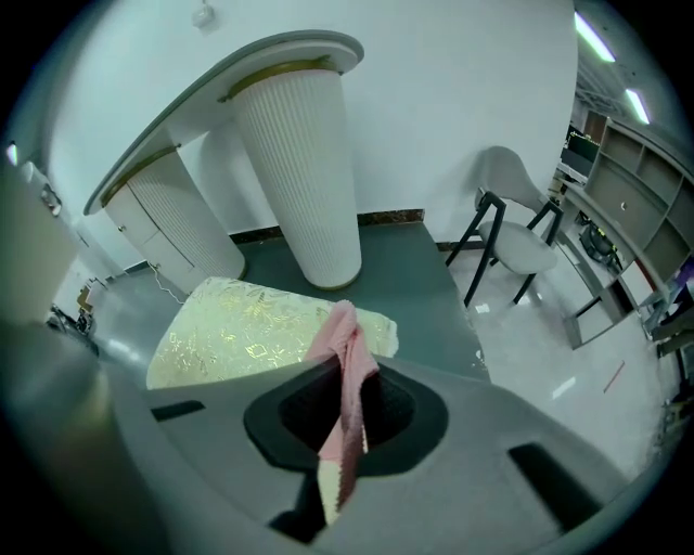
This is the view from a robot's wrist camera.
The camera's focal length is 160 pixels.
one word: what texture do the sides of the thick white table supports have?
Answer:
ribbed
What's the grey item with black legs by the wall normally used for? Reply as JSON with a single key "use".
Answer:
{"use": "sitting"}
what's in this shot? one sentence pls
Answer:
A gripper holds a pink cloth in an indoor room, with a pale cushion-like item, a table on thick white supports, a grey chair and office desks in view.
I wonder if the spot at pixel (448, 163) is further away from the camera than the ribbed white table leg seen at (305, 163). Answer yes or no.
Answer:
yes
